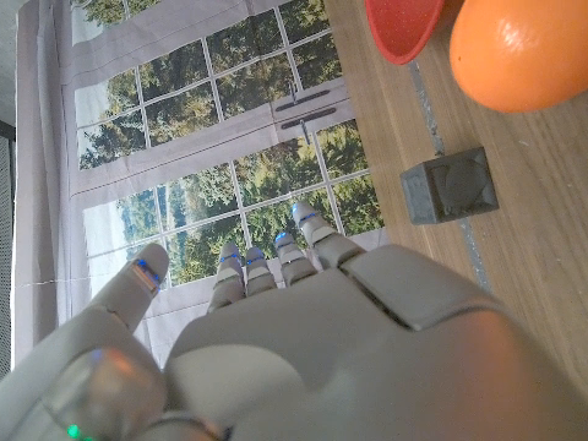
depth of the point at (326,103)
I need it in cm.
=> 65.8 centimetres.
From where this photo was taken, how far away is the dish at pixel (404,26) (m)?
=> 0.306 metres.
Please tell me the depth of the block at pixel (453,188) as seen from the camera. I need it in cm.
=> 28.0 centimetres.
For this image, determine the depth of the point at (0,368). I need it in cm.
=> 98.6 centimetres.
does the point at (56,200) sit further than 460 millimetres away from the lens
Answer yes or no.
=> Yes.
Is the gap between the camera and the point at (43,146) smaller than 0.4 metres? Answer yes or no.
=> No.
